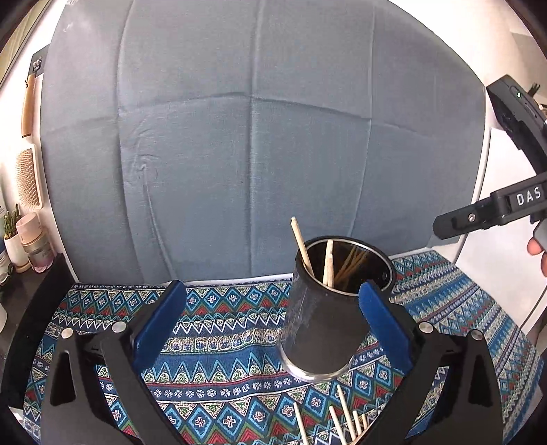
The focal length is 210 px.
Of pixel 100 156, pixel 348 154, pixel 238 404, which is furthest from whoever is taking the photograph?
pixel 348 154

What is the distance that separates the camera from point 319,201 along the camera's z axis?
0.347 metres

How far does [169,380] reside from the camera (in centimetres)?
19.3

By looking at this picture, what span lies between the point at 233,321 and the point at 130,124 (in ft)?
1.060

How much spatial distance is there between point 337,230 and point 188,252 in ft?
0.882

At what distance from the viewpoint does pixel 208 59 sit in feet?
0.689

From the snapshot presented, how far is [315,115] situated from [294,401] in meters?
0.384

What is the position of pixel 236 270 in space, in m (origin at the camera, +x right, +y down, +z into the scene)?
(-0.066, 0.086, 0.376)

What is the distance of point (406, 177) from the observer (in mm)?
370

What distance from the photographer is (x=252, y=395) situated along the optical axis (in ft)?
0.643

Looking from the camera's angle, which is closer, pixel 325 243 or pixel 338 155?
pixel 325 243

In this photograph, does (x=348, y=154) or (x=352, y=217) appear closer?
(x=348, y=154)

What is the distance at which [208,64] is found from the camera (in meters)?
0.214

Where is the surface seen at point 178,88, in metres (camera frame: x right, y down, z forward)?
(-0.124, -0.174, 0.219)

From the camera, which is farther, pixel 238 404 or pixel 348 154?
pixel 348 154

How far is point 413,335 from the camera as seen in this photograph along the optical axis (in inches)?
2.37

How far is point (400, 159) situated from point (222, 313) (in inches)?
16.50

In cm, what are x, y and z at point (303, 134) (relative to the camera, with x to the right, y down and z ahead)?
(4.3, -12.6, 28.8)

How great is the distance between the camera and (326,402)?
18.9 cm

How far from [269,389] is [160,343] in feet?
0.692

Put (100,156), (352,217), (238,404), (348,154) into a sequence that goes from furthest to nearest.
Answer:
(352,217) → (348,154) → (100,156) → (238,404)

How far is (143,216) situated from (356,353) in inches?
15.10

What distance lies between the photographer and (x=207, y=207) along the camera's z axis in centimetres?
30.7
